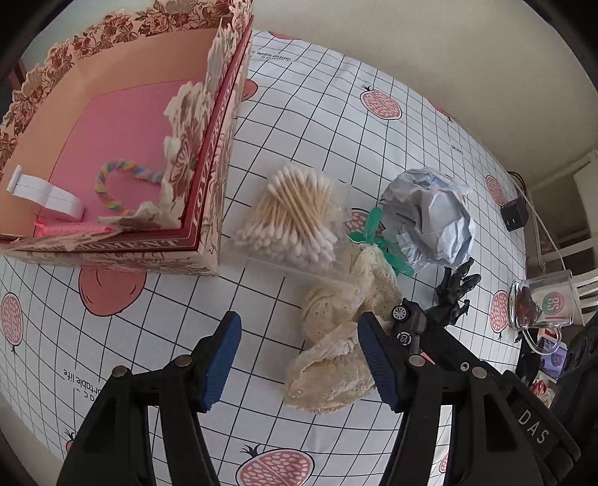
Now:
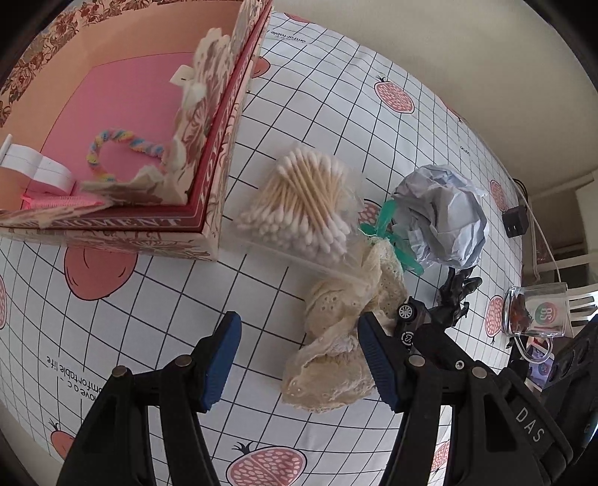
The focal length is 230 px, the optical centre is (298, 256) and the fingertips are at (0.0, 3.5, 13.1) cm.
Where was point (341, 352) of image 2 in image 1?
[338, 355]
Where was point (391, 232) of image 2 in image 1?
[382, 237]
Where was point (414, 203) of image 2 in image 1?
[400, 207]
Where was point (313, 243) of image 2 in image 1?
[302, 253]
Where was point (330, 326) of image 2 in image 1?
[326, 331]
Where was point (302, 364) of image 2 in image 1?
[301, 368]
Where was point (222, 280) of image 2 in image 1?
[224, 293]
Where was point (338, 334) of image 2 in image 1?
[334, 340]
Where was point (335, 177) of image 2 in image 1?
[322, 190]
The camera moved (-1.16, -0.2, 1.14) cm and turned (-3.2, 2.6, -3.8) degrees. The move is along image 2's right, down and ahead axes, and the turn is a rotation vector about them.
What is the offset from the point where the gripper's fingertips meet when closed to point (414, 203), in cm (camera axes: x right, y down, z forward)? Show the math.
In image 1: (400, 207)
Lens distortion: too large to triangulate
Estimated depth ≈ 13.8 cm
Right of the camera ≈ 7.9 cm
Down from the camera ≈ -3.6 cm
From the fingertips = (right, down, depth) - fingertips = (7.9, -3.6, 13.8) - (0.0, 3.5, 13.1) = (7.9, -7.1, 0.7) cm
Between the fingers? no
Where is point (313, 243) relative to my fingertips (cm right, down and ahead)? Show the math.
In image 1: (302, 253)
Lens distortion: small
Without the rotation = (302, 253) rotated by (3.2, -2.6, 3.8) degrees = (292, 240)
Parallax in x = 292 - 313 = -21 px
Pixels from centre = 292 - 298 = -6 px
Depth = (focal length · move right - pixels from centre · move ahead) / parallax = (230 · (-1.16) - (-6) · 1.14) / (-21) = (-266.8 - (-6.84)) / (-21) = -259.96 / (-21) = 12.4 cm
Right of the camera = (x - centre x) · depth / focal length = (313 - 298) · 12.4 / 230 = 0.8 cm
Down from the camera = (y - centre y) · depth / focal length = (243 - 256) · 12.4 / 230 = -0.7 cm
From the fingertips = (right, down, depth) - fingertips = (0.8, -0.7, 12.4) - (0.0, 3.5, 13.1) = (0.8, -4.2, -0.7) cm
Between the fingers? no
